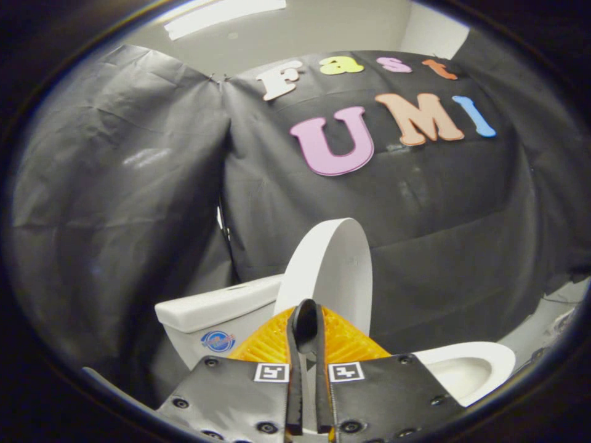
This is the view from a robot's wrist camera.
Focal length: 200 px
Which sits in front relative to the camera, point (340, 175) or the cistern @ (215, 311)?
the cistern @ (215, 311)
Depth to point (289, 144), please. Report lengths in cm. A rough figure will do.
79 cm
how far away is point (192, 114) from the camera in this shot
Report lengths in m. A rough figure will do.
0.67 m
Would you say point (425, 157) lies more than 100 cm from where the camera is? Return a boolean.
false
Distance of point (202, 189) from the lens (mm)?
648 mm
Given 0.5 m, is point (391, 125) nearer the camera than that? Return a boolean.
false
